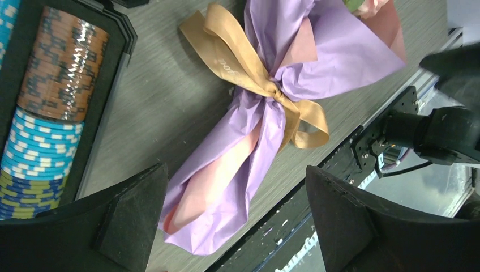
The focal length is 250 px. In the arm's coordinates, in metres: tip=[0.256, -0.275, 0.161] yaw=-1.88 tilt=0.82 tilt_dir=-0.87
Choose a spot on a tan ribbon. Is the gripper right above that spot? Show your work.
Tan ribbon: pixel (214, 33)
Spot straight below the gripper: (172, 129)
Offset right in the picture: about 0.025 m
Offset up in the picture: about 0.093 m
Picture right, in the arm's axes = (cos(yaw), sin(yaw)) = (cos(-1.88), sin(-1.88)) = (-0.304, -0.953)
Picture up, in the arm's axes = (-sin(yaw), cos(yaw)) = (0.953, -0.304)
Move = offset right * picture right + offset up * picture up = 0.025 * (-0.304, -0.953) + 0.093 * (0.953, -0.304) = (0.081, -0.052) m
Goal = tip + move = (0.256, -0.275) + (0.081, -0.052) = (0.337, -0.327) m
Distance to move = sqrt(0.081^2 + (-0.052)^2) = 0.096 m
Lined up (within 0.02 m)? 0.096 >= 0.02, so no
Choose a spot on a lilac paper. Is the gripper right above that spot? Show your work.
Lilac paper: pixel (357, 60)
Spot straight below the gripper: (172, 129)
Offset right in the picture: about 0.169 m
Offset up in the picture: about 0.074 m
Picture right, in the arm's axes = (cos(yaw), sin(yaw)) = (cos(-1.88), sin(-1.88)) = (-0.304, -0.953)
Picture up, in the arm's axes = (-sin(yaw), cos(yaw)) = (0.953, -0.304)
Move = offset right * picture right + offset up * picture up = 0.169 * (-0.304, -0.953) + 0.074 * (0.953, -0.304) = (0.019, -0.184) m
Goal = tip + move = (0.256, -0.275) + (0.019, -0.184) = (0.275, -0.459) m
Distance to move = sqrt(0.019^2 + (-0.184)^2) = 0.185 m
Lined up (within 0.02 m)? 0.185 >= 0.02, so no
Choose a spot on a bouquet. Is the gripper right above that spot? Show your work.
Bouquet: pixel (309, 52)
Spot straight below the gripper: (172, 129)
Offset right in the picture: about 0.108 m
Offset up in the picture: about 0.079 m
Picture right, in the arm's axes = (cos(yaw), sin(yaw)) = (cos(-1.88), sin(-1.88)) = (-0.304, -0.953)
Picture up, in the arm's axes = (-sin(yaw), cos(yaw)) = (0.953, -0.304)
Move = offset right * picture right + offset up * picture up = 0.108 * (-0.304, -0.953) + 0.079 * (0.953, -0.304) = (0.042, -0.127) m
Goal = tip + move = (0.256, -0.275) + (0.042, -0.127) = (0.298, -0.402) m
Distance to move = sqrt(0.042^2 + (-0.127)^2) = 0.134 m
Lined up (within 0.02 m)? 0.134 >= 0.02, so no
